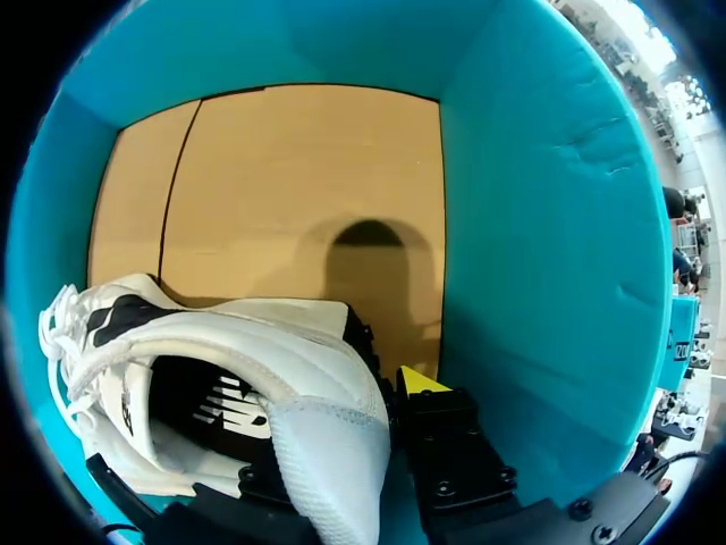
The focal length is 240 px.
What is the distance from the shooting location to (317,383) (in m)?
0.065

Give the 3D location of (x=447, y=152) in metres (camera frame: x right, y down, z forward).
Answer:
(0.048, -0.088, 0.146)

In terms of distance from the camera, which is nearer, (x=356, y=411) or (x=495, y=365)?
(x=356, y=411)

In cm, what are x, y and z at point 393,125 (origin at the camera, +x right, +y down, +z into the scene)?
(1.0, -11.1, 14.7)

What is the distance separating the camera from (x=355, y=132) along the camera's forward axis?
143 mm

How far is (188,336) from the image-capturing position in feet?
0.211

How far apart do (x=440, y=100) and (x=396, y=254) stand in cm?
13.5

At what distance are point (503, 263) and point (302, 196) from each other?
0.120 m

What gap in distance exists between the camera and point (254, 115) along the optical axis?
131mm

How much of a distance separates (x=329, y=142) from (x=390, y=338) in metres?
0.136

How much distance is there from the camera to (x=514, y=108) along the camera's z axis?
7.2cm

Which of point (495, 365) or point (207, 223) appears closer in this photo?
point (495, 365)

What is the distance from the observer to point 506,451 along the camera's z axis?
0.073 m

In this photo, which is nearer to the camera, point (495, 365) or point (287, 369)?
point (287, 369)

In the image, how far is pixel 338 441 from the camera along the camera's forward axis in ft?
0.179

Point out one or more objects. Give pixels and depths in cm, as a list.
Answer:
- white shoe (228, 342): 6.6 cm

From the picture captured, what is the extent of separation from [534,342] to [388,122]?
164 millimetres

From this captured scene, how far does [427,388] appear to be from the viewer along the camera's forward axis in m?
0.090
